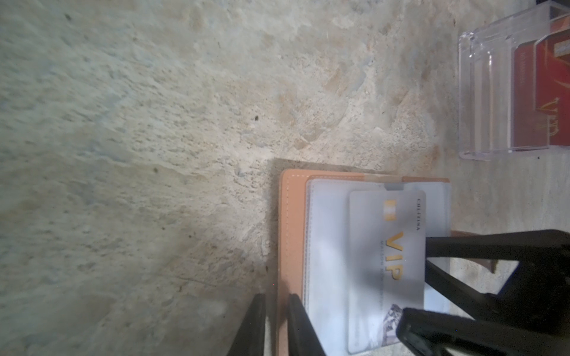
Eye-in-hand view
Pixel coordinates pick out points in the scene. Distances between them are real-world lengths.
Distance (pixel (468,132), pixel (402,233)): 0.146m
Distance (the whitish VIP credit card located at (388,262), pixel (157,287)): 0.119m
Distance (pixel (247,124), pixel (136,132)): 0.043m
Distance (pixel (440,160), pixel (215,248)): 0.188m
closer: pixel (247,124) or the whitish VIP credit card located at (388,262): pixel (247,124)
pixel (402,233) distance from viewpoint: 0.120m
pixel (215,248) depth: 0.086m
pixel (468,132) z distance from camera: 0.188m
